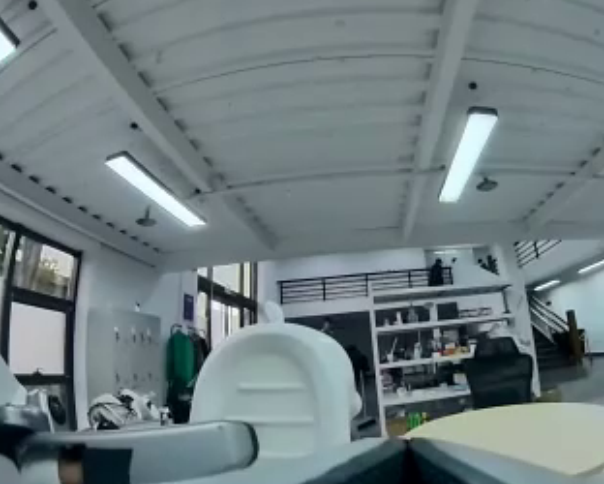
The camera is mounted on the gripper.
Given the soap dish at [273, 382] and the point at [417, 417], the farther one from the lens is the point at [417, 417].
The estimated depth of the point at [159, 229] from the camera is 4.0 m.
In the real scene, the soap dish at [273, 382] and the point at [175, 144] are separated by 2.5 m, point to point.
